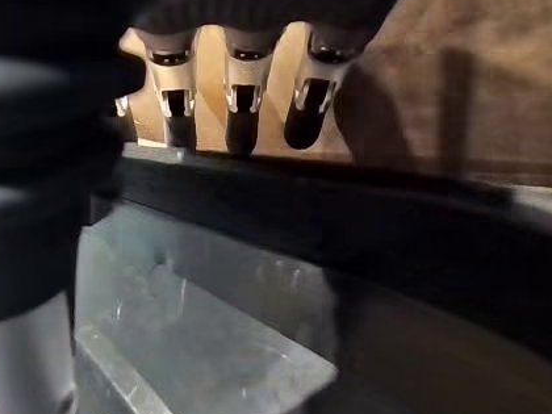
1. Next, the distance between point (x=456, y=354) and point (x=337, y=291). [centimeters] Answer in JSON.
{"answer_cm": 3.4}
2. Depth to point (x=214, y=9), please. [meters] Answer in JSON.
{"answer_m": 0.079}
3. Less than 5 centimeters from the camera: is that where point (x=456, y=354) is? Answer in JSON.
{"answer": false}
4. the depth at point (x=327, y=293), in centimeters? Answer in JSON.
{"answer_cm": 13.1}
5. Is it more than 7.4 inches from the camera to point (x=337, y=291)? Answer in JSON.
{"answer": false}
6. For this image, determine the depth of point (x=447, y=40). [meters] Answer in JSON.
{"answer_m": 0.137}
